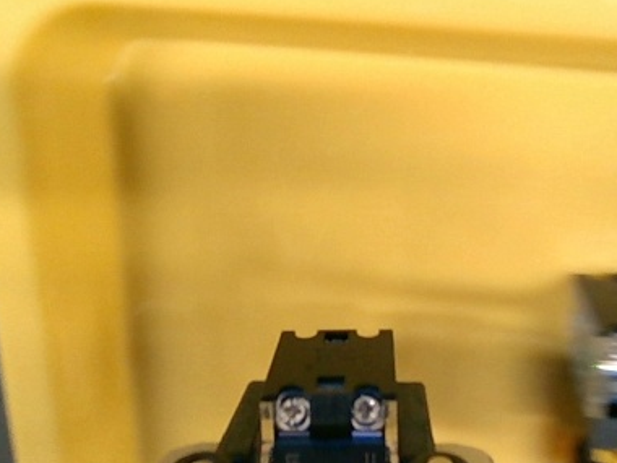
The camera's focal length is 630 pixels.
<question>Range to the yellow tray seen at x=327, y=169? Answer in millimeters. Format: JSON</question>
<answer>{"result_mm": 182}</answer>
<question>Range to the spot at x=140, y=390? Answer in millimeters. Format: JSON</question>
<answer>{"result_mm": 217}</answer>
<question>Range to the spot at x=380, y=4? Answer in millimeters. Format: JSON</question>
<answer>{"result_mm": 140}</answer>
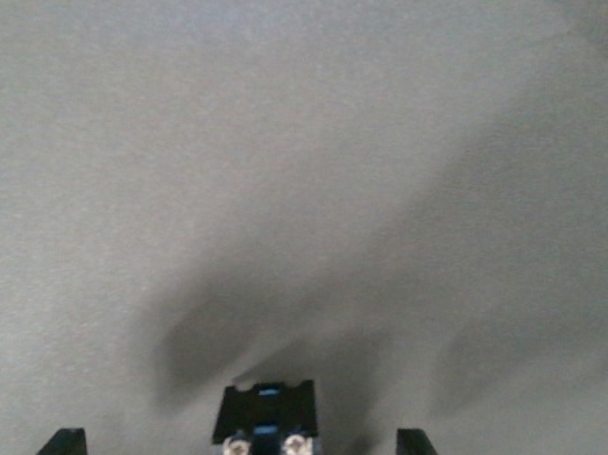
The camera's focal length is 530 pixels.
<question>Range to the spot at x=494, y=398? Answer in millimeters. Format: JSON</question>
<answer>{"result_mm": 175}</answer>
<question>Range to the spot at x=526, y=301? Answer in millimeters. Format: JSON</question>
<answer>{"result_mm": 169}</answer>
<question>Range to the spot at x=402, y=34? Answer in millimeters. Format: JSON</question>
<answer>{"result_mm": 154}</answer>
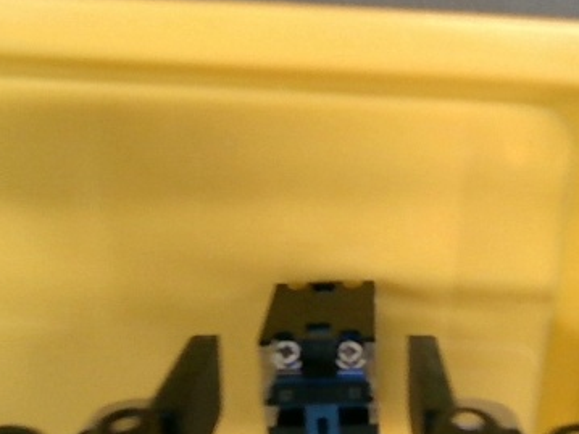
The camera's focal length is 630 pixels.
<question>Range to the tray seen at x=323, y=236? Answer in millimeters. Format: JSON</question>
<answer>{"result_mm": 187}</answer>
<question>Range to the spot at x=323, y=354? Answer in millimeters. Format: JSON</question>
<answer>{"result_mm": 159}</answer>
<question>Range to the spot at x=487, y=378? Answer in millimeters. Format: JSON</question>
<answer>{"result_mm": 198}</answer>
